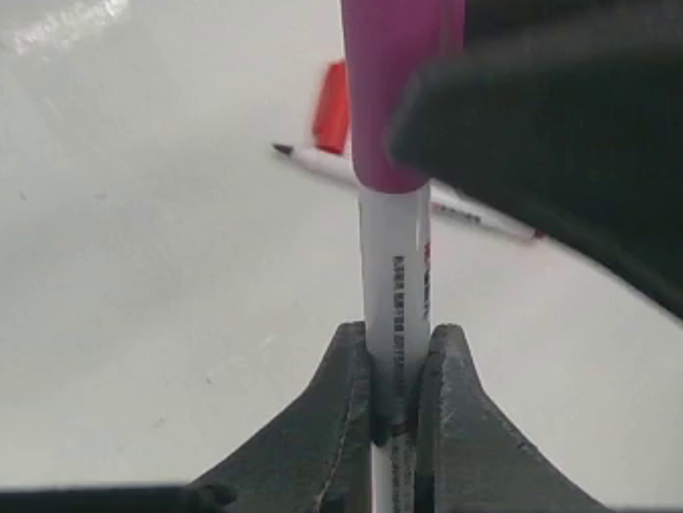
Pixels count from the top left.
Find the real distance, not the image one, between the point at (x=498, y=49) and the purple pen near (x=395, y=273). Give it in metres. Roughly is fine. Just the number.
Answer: 0.04
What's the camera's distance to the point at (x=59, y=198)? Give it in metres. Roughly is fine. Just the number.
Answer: 0.26
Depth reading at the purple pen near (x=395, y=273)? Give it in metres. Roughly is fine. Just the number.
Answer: 0.11
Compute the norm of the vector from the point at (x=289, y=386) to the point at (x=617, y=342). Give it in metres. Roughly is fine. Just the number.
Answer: 0.18
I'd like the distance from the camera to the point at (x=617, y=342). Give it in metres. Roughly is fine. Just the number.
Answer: 0.38
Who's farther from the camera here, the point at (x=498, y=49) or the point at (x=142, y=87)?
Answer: point at (x=142, y=87)
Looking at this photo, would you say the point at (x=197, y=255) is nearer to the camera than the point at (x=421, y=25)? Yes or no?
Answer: No
